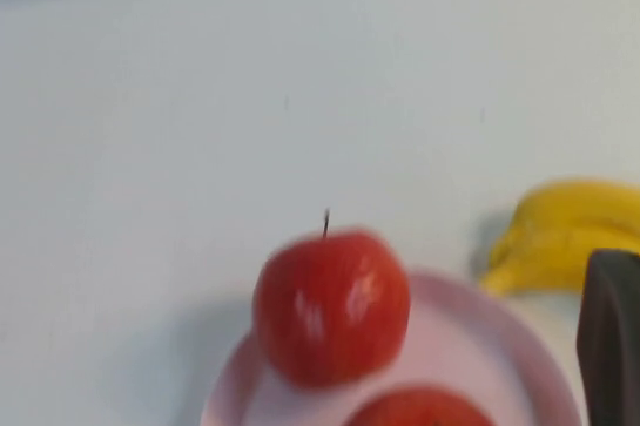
Identify the direction, left or right, in which the pink plate at pixel (467, 346) must move to be horizontally centred in the picture. Left
Is the width of the apple at pixel (332, 291) too great for fingers that open to 5.3 cm? Yep
Moving the pink plate at pixel (467, 346) horizontally to reach the apple at pixel (332, 291): right or left? Left
